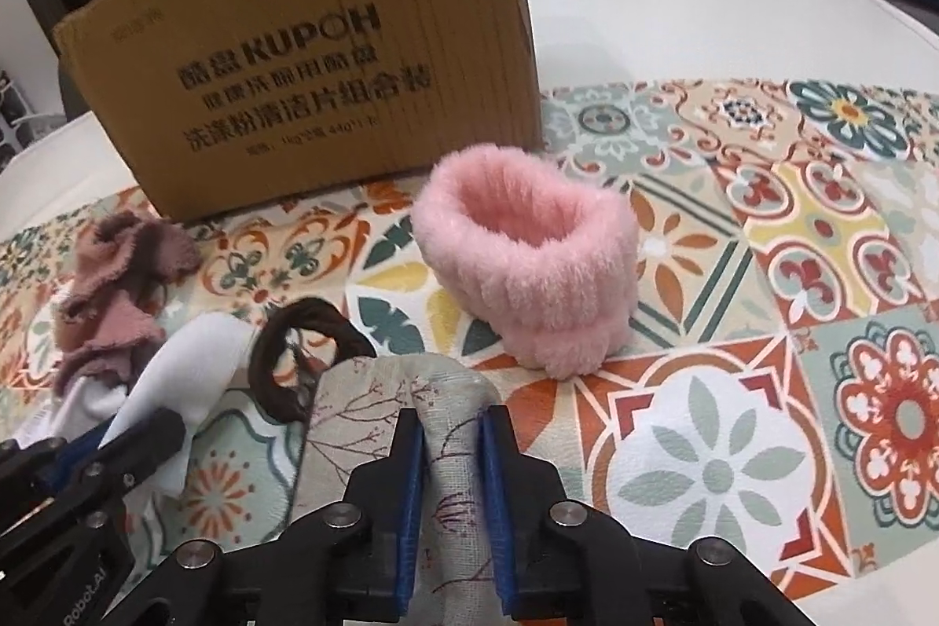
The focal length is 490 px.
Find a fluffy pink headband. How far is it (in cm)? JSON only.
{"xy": [533, 251], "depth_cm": 13.7}
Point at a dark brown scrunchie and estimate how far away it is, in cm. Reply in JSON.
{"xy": [280, 404], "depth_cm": 16.7}
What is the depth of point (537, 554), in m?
0.072
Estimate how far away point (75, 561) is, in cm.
7.7
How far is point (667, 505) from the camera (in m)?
0.131
